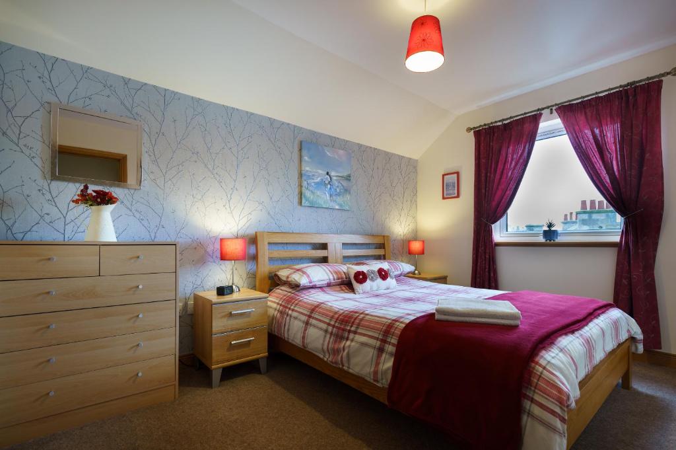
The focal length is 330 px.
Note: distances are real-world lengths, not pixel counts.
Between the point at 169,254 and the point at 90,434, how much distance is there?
3.45 ft

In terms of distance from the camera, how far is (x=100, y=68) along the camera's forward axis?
2.43 m

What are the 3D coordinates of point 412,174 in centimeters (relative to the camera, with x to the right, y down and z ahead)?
(110, -74, 485)

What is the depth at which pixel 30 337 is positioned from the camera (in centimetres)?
176

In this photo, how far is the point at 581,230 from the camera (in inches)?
136

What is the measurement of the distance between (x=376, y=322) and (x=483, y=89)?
3.10m

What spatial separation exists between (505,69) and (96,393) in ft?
13.9

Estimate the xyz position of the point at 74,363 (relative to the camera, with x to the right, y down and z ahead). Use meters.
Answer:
(-1.48, 0.78, 1.86)

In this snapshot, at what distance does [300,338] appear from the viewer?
239 cm

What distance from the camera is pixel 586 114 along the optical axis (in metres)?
3.25

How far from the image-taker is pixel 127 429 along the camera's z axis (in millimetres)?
1860

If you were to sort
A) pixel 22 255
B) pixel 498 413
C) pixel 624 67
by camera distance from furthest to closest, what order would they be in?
pixel 624 67, pixel 22 255, pixel 498 413

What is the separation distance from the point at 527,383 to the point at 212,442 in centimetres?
157

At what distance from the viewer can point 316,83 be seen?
10.6 feet

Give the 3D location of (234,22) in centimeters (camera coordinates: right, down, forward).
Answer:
(-77, -151, 247)

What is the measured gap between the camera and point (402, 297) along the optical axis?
272 centimetres

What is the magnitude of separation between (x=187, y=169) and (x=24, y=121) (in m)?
1.04

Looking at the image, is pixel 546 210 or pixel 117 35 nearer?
pixel 117 35

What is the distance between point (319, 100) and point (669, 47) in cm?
313

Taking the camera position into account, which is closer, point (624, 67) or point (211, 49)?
point (211, 49)

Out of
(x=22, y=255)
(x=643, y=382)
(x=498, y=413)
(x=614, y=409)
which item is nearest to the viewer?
(x=498, y=413)

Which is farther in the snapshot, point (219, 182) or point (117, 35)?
point (219, 182)

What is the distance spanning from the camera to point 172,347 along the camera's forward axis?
7.20 ft
